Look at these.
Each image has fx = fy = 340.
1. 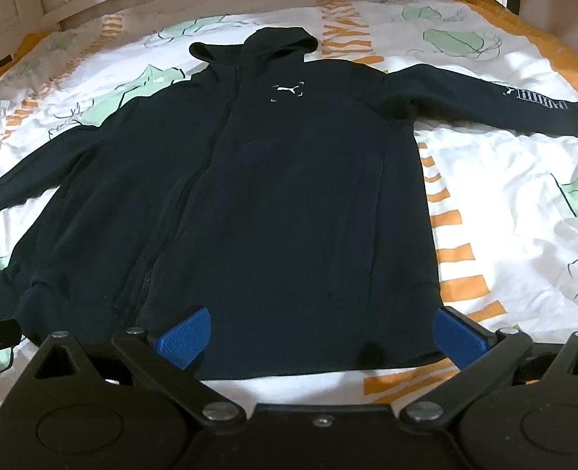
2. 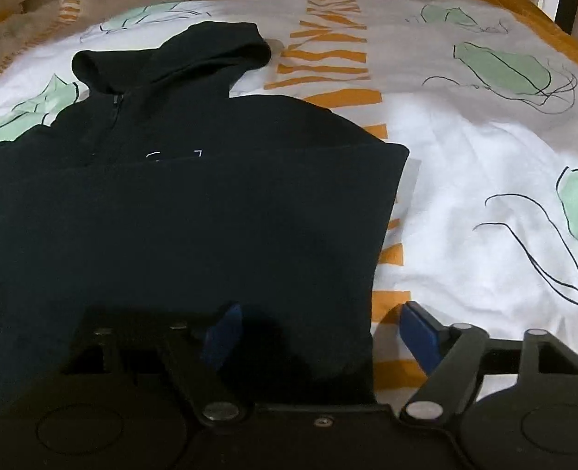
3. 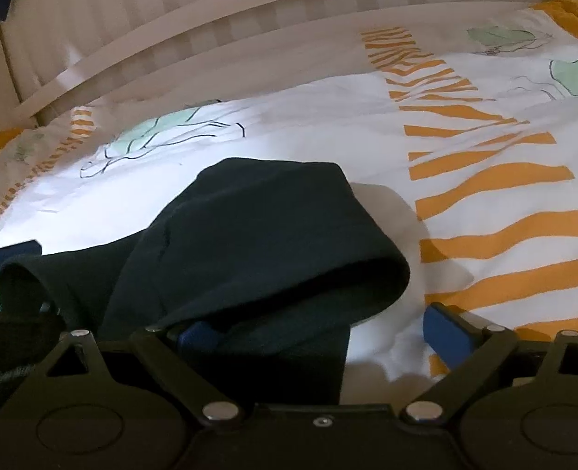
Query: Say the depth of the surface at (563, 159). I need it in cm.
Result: 15.1 centimetres
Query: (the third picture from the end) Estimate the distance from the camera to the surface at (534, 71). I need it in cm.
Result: 41.2 centimetres
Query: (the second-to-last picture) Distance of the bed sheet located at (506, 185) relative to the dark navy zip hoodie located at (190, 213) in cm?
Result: 18.6 centimetres
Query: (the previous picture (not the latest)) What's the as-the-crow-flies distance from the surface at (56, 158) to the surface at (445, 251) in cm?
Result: 29.4 centimetres
